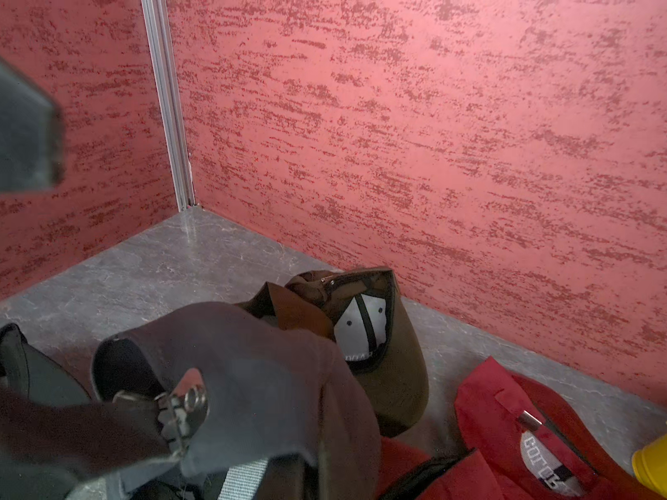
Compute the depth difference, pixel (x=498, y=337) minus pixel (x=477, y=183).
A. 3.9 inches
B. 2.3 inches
A. 3.9 inches
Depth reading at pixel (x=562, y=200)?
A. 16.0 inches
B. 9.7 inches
A. 16.0 inches
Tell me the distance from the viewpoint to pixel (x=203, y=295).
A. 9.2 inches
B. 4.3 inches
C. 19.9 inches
C. 19.9 inches
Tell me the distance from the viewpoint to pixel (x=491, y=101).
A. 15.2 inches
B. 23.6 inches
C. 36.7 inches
A. 15.2 inches
